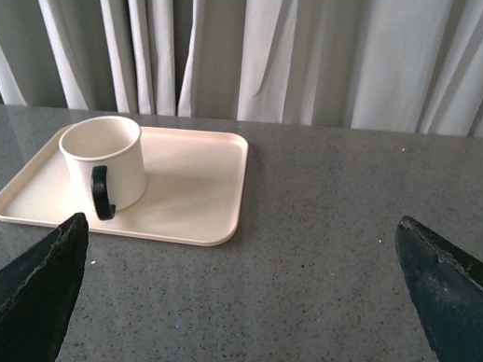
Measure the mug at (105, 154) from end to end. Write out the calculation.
Actual span ≈ 12.2 cm
Edges: (92, 118), (124, 207)
Span in pixels = sqrt((124 - 92)^2 + (207 - 118)^2) = 95 px
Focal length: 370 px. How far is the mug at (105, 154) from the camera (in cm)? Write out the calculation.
Distance from the camera = focal length * actual span / span in pixels = 370 * 12.2 / 95 = 47.5 cm
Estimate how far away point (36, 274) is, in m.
0.07
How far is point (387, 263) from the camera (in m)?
0.39
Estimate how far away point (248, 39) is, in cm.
54.5
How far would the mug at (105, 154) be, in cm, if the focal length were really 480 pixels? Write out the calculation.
Distance from the camera = focal length * actual span / span in pixels = 480 * 12.2 / 95 = 61.6 cm
